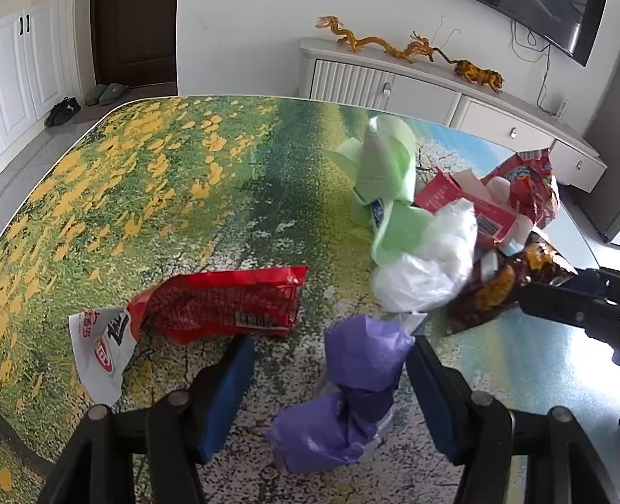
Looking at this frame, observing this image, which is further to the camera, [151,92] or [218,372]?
[151,92]

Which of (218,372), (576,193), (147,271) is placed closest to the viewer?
(218,372)

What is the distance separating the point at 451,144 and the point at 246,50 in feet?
3.839

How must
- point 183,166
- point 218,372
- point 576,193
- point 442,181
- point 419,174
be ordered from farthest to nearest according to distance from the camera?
point 576,193 → point 419,174 → point 183,166 → point 442,181 → point 218,372

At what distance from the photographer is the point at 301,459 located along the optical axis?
0.256ft

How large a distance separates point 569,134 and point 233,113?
1684 millimetres

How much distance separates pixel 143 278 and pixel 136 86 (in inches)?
87.99

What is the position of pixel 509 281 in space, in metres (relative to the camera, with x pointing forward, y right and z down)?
(0.132, 0.107, 0.015)

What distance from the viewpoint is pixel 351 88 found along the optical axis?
95.7 centimetres

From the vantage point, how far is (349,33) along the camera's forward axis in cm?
91.8

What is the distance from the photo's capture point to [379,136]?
13.7 centimetres

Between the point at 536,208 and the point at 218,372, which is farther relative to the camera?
the point at 536,208

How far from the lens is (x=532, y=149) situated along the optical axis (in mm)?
1071

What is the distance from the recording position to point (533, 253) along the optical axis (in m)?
0.140

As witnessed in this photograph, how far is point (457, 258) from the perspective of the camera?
133mm

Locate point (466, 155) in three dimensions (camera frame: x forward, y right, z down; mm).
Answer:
(287, 174, -110)

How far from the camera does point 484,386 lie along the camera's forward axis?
0.121 m

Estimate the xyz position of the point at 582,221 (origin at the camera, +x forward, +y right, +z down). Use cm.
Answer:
(119.7, 161.8, -20.5)

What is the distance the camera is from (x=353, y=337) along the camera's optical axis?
0.097 meters

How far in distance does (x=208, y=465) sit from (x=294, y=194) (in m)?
0.170

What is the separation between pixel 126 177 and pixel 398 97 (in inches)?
41.20

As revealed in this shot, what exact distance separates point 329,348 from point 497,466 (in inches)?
2.75

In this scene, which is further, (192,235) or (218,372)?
(192,235)
